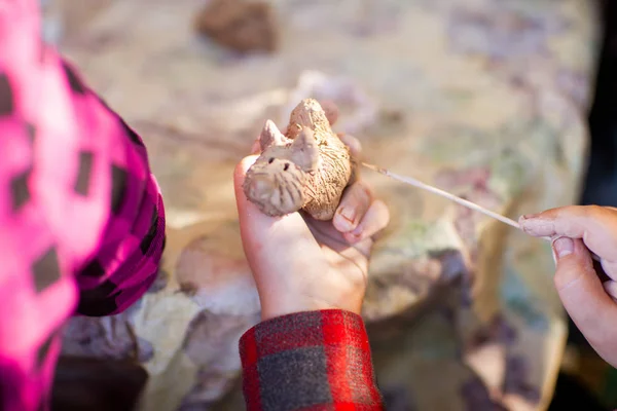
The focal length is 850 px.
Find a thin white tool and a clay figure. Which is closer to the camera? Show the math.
Thin white tool: pixel (452, 197), depth ≈ 43.7 cm
Clay figure: pixel (300, 166), depth ≈ 38.8 cm
Compare the depths: 38.8 < 43.7
Closer: clay figure
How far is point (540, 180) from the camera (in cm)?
54.8
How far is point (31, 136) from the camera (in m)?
0.312
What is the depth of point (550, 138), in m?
0.558
